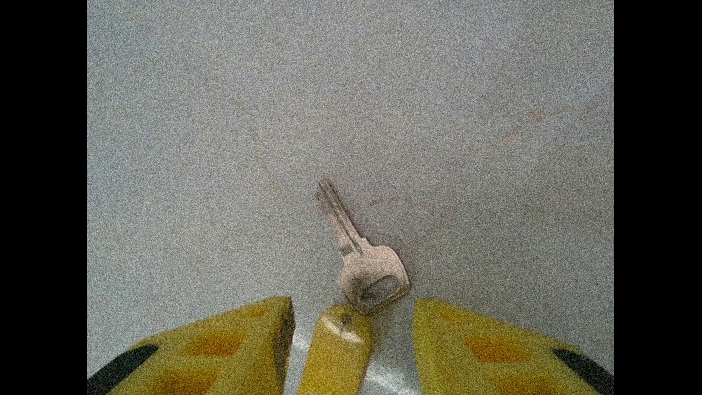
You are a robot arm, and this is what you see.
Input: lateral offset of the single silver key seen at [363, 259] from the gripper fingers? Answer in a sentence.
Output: With respect to the gripper tips, the lateral displacement of the single silver key seen at [363, 259] is 0.004 meters to the right.
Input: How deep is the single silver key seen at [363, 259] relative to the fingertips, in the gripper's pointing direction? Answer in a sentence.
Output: The approach depth from the fingertips to the single silver key seen at [363, 259] is about 0.029 meters.
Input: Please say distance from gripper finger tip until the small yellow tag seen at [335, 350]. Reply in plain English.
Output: Distance from the fingertips to the small yellow tag seen at [335, 350]: 0.030 meters.
